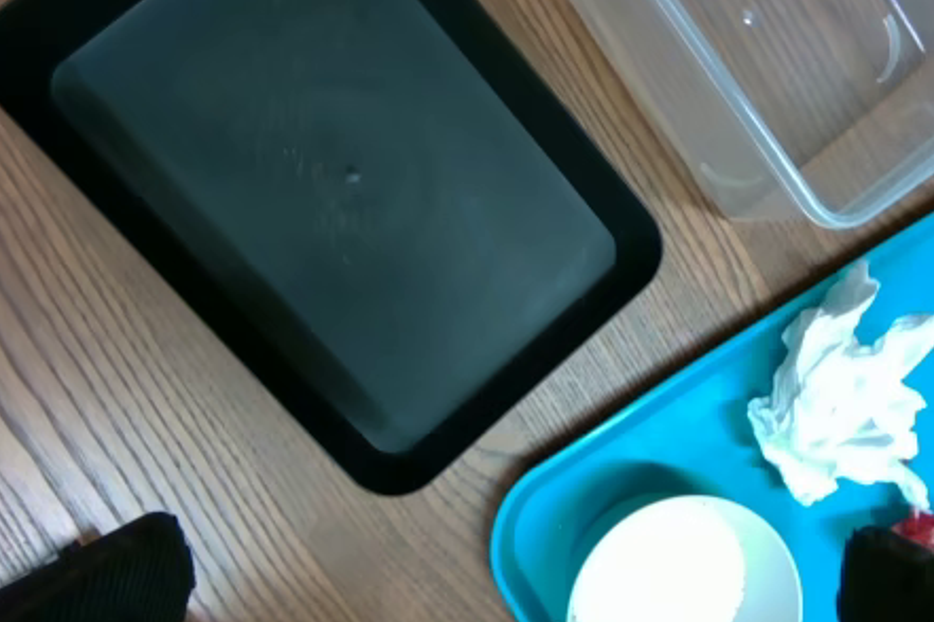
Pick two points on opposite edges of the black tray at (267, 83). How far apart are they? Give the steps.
Actual span ≈ 20.5 cm
Edges: (173, 285), (477, 5)
Span in the image = √((477 - 173)² + (285 - 5)²) = 413 px
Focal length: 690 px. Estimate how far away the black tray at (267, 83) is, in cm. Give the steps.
Distance from the camera = focal length · actual span / span in the image = 690 · 20.5 / 413 = 34.2 cm
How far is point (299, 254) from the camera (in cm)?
34.1
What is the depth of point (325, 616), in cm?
34.9
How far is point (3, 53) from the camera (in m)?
0.32
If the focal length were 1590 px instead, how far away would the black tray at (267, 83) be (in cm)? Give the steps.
Distance from the camera = focal length · actual span / span in the image = 1590 · 20.5 / 413 = 78.9 cm
